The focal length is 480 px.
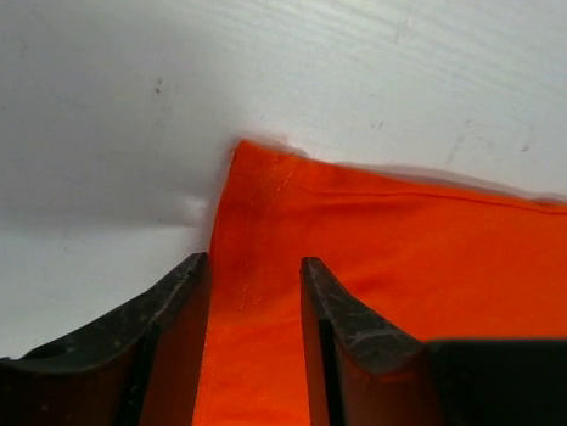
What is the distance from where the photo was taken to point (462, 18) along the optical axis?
15.6cm

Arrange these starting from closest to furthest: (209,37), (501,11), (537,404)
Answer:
(537,404) → (209,37) → (501,11)

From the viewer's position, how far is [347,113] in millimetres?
162

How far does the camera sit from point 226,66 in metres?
0.143

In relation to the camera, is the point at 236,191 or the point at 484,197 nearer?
the point at 236,191

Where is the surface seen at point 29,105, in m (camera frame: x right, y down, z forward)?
(-0.072, -0.030, 0.132)

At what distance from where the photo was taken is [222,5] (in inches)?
5.27

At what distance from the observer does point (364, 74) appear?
157mm

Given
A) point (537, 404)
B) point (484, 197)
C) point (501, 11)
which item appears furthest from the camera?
point (484, 197)

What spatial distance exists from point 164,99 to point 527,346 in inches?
5.02

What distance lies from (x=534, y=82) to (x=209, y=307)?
0.482 feet

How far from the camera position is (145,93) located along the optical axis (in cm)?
14.0

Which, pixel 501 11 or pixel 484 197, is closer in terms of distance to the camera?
pixel 501 11

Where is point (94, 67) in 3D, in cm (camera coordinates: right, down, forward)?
(-5.3, -4.1, 13.2)

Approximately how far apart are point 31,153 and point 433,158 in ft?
0.453

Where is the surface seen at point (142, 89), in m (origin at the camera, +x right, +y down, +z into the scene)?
(-0.041, -0.036, 0.139)

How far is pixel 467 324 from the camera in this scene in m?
0.234

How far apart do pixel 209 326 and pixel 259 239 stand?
0.043 m

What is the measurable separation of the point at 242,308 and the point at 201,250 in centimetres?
3.2

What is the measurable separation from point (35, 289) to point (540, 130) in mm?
197

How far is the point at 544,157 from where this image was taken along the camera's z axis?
0.197 m

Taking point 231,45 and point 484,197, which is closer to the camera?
point 231,45

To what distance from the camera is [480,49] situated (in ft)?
0.537
